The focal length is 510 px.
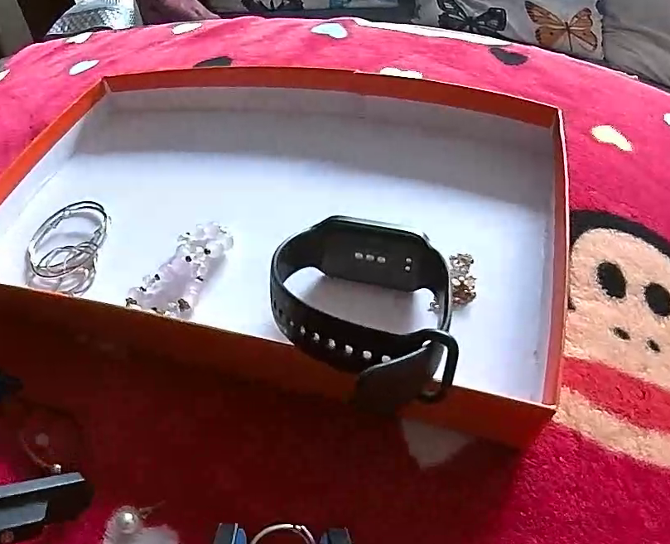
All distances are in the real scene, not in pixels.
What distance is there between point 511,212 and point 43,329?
22.5 cm

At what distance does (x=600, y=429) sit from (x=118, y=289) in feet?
0.684

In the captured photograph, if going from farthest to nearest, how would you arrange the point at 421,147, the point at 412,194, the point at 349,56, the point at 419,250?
the point at 349,56 > the point at 421,147 > the point at 412,194 > the point at 419,250

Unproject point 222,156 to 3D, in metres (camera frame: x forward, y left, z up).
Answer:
(0.279, 0.061, 0.067)

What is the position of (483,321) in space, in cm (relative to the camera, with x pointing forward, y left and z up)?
(19.3, -5.8, -1.7)

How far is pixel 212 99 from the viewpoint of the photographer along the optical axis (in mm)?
316

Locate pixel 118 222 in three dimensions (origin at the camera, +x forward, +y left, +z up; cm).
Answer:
(24.9, 11.0, 3.0)

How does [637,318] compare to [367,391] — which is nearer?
[367,391]

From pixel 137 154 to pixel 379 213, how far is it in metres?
0.157

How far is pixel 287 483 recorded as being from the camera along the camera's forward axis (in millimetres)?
154

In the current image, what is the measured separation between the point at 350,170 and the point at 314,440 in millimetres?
146

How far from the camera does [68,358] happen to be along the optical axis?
19.4 cm

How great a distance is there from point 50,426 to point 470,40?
41.7 centimetres

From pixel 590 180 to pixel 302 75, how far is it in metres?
0.174

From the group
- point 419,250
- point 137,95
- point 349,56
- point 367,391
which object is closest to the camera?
point 367,391

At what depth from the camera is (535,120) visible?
0.853ft

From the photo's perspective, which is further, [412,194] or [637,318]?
[412,194]

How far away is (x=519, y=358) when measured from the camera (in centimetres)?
18.2

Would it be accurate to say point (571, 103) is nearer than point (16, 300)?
No

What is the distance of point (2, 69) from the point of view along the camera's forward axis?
19.12 inches

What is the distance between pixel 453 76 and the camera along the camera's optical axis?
34.7 centimetres

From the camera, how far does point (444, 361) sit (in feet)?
0.447

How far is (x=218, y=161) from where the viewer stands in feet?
0.907
